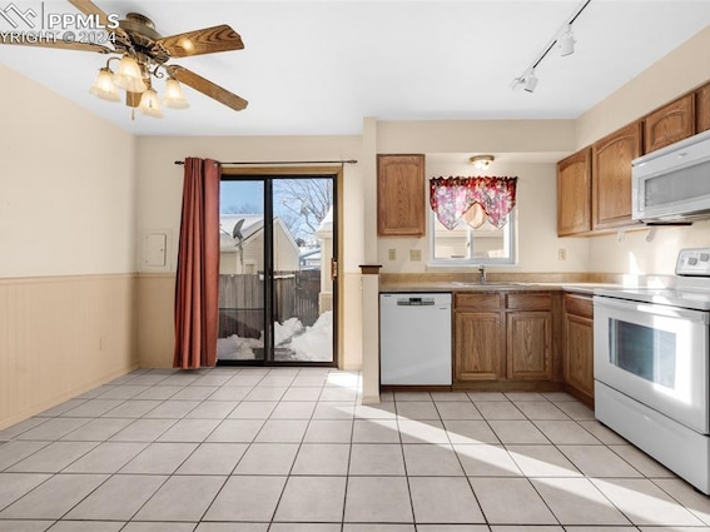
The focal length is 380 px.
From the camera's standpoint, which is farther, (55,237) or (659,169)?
(55,237)

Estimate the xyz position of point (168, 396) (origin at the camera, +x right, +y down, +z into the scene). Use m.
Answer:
(-1.58, 1.10, 3.24)

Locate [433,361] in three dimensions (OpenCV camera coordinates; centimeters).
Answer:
(68, 82, 323)

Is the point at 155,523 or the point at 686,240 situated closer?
the point at 155,523

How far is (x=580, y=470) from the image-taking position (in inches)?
78.6

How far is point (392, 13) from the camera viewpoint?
2029mm

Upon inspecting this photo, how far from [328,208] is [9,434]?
307 cm

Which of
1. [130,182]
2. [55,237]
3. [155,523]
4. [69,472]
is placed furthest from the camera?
[130,182]

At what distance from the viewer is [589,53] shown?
240 cm

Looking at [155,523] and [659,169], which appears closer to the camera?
[155,523]

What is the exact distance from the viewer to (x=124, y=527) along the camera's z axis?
1.63 m

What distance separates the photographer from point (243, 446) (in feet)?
7.66

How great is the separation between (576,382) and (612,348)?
0.70m

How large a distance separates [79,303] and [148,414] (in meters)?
1.22

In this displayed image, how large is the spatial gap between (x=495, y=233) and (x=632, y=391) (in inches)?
80.0

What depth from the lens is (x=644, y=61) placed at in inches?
98.0

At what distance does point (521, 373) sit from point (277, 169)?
123 inches

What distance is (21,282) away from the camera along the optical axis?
109 inches

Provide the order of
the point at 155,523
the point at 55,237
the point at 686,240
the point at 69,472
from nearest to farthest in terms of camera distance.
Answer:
the point at 155,523 → the point at 69,472 → the point at 686,240 → the point at 55,237

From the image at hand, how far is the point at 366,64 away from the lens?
2550 mm

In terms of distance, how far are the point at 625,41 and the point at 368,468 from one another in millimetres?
2934

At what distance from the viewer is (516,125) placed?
136 inches

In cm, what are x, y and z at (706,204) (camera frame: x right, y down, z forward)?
(187, -33, 196)
